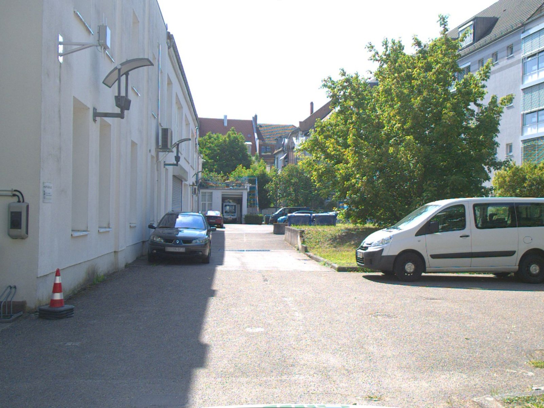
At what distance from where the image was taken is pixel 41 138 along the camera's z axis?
779 cm

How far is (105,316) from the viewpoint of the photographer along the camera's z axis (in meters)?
7.54

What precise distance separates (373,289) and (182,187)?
985 inches

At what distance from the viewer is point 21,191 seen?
7649 mm

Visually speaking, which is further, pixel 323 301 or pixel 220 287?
pixel 220 287

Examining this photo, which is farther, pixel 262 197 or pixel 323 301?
pixel 262 197

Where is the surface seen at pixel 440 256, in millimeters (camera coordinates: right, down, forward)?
(3880, 1156, 12639)

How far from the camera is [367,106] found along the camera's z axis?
88.7 ft

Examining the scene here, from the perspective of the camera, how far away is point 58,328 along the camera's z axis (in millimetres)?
6763

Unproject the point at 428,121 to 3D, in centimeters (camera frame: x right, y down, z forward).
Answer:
(597, -301, 2085)

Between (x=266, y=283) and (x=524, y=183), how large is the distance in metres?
19.5

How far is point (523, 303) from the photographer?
927cm

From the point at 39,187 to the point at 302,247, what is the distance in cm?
1496

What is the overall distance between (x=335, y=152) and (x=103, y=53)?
49.8 feet

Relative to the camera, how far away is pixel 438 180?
2085cm

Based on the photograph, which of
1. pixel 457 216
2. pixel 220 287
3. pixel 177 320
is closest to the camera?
pixel 177 320

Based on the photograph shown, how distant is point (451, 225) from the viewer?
551 inches

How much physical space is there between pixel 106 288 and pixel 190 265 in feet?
15.3

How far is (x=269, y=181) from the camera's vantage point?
76.1 metres

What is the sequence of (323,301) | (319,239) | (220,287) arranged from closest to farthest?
(323,301) < (220,287) < (319,239)

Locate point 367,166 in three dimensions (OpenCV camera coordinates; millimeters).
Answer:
(3483, -1298, 20111)

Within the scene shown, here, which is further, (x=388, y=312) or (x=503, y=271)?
(x=503, y=271)

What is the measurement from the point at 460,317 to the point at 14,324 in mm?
6040
